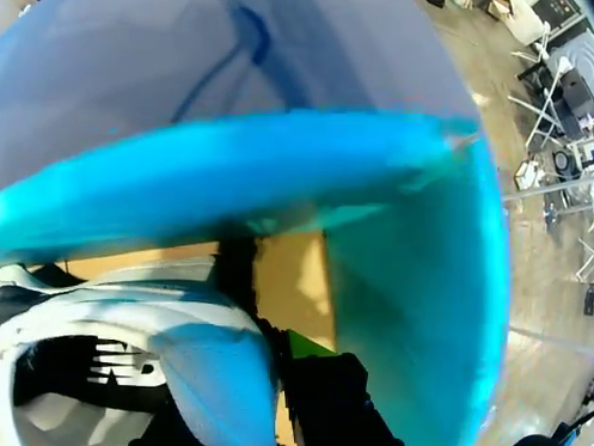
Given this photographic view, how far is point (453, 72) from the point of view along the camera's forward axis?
236 millimetres

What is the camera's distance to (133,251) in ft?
0.48

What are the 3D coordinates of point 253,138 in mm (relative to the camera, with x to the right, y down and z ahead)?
(-7, -14, 39)

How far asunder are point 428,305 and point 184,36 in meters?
0.28

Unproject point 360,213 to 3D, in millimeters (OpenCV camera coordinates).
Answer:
(28, -4, 108)

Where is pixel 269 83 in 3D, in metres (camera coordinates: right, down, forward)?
(-0.020, -0.119, 0.190)

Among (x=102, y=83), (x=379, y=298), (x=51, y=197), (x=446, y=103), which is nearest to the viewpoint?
(x=51, y=197)

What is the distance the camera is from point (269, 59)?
7.62 inches

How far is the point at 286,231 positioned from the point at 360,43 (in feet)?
0.71

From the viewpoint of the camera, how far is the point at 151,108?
0.565 feet

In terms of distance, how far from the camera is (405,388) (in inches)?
3.13

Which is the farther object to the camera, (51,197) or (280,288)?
(280,288)

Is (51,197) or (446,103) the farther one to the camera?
(446,103)

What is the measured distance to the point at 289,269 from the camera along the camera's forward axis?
6.80 inches

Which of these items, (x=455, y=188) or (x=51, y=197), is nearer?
(x=51, y=197)

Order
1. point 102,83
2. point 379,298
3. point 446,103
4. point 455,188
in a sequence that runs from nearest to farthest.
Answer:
point 455,188 → point 379,298 → point 102,83 → point 446,103

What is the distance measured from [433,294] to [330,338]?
12.4 cm

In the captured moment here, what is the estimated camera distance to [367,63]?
8.26 inches

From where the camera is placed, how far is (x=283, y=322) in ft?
0.55

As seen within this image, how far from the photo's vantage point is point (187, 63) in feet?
0.59

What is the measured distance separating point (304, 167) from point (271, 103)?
0.551 ft

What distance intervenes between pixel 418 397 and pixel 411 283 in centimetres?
4.5

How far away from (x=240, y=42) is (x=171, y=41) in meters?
0.07
